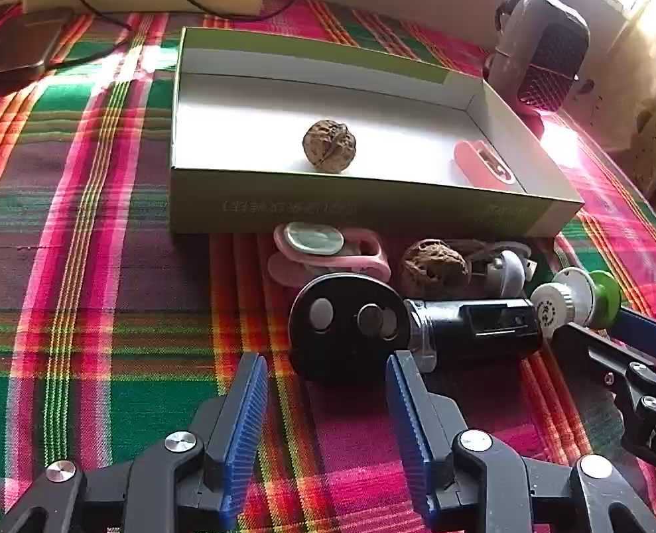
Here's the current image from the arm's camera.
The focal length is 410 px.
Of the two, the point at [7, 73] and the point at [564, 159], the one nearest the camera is the point at [7, 73].
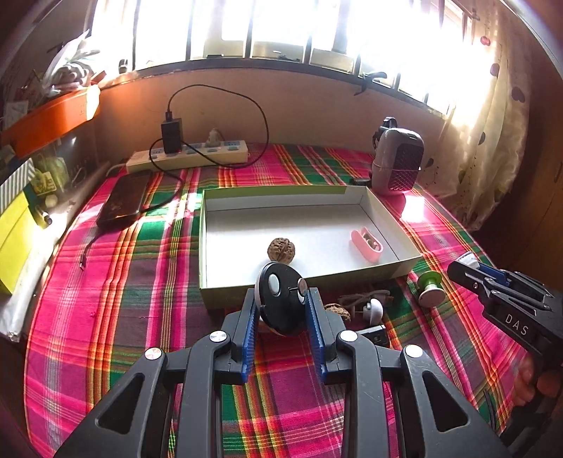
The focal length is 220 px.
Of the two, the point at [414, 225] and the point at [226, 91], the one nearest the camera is the point at [414, 225].
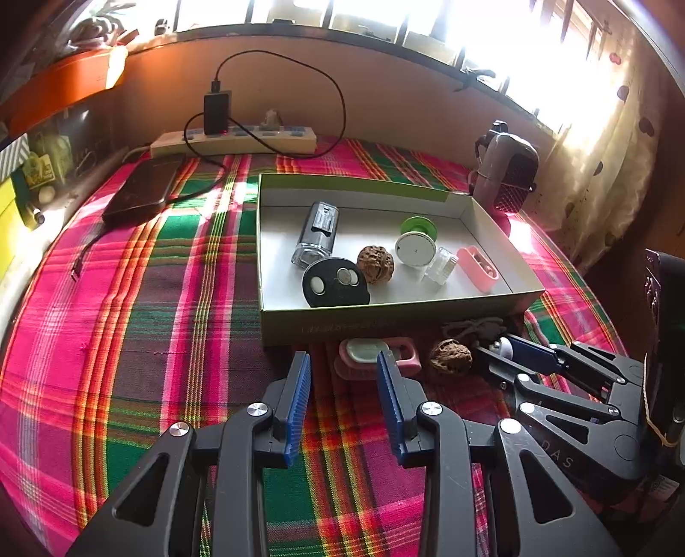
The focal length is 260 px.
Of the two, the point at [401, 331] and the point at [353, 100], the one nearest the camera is the point at [401, 331].
